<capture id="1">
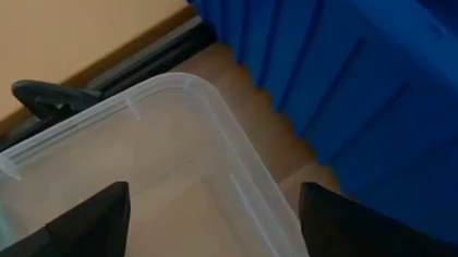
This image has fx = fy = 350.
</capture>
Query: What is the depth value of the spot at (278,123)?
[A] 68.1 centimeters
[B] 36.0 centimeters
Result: [B] 36.0 centimeters
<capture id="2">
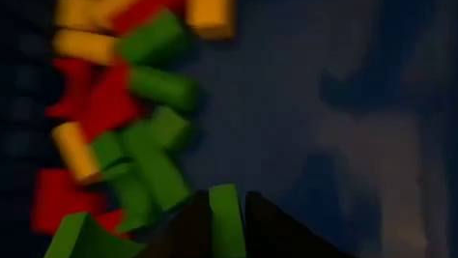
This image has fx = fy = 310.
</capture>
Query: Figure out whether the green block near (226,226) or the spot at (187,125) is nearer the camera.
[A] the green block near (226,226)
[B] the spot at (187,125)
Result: [A] the green block near (226,226)
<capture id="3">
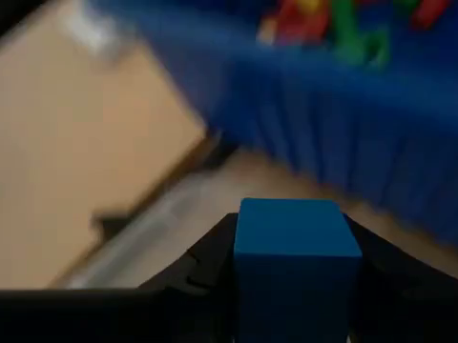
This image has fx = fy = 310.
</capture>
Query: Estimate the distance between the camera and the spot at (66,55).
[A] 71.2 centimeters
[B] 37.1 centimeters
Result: [A] 71.2 centimeters
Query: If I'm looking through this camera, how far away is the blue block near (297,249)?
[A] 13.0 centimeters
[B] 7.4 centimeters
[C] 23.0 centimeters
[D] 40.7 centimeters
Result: [B] 7.4 centimeters
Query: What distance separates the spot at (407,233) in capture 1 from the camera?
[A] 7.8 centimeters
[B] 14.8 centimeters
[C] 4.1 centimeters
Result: [A] 7.8 centimeters
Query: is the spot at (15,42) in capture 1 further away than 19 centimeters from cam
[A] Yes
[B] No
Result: [A] Yes
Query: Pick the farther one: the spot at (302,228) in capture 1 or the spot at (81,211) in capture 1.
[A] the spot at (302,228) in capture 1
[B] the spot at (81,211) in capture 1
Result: [A] the spot at (302,228) in capture 1
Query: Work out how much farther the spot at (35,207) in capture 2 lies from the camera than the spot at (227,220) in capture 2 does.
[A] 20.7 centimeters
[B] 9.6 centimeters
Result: [A] 20.7 centimeters
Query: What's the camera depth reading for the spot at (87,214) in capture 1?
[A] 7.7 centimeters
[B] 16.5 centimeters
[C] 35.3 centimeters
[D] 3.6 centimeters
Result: [A] 7.7 centimeters
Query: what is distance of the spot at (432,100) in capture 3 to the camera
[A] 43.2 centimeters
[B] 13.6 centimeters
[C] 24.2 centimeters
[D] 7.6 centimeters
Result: [B] 13.6 centimeters
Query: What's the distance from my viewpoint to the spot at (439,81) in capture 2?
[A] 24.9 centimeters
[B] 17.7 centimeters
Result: [A] 24.9 centimeters
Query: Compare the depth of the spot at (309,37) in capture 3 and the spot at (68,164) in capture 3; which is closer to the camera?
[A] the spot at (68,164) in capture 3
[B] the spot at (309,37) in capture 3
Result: [B] the spot at (309,37) in capture 3
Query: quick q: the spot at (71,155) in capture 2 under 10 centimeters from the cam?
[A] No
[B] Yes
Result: [A] No
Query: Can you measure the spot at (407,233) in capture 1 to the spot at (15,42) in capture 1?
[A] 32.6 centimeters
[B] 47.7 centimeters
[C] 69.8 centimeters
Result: [B] 47.7 centimeters
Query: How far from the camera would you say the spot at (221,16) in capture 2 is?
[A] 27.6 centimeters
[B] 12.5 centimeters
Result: [A] 27.6 centimeters
